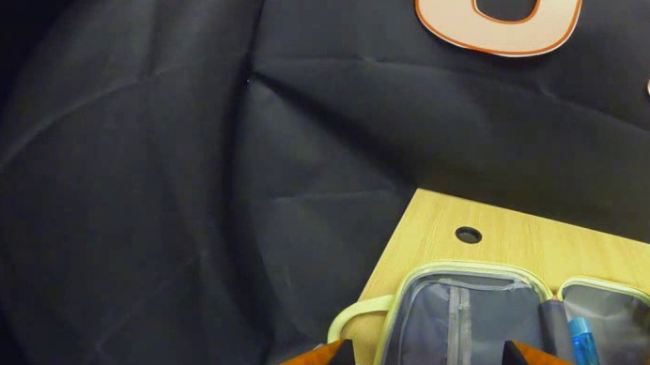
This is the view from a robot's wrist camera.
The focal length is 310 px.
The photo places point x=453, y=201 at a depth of 701 mm.
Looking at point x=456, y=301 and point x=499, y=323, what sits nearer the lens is point x=499, y=323.
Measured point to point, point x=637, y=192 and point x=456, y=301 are 512 mm apart.
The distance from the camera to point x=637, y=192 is 384 mm.
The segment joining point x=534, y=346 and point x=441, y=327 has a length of 134 mm.
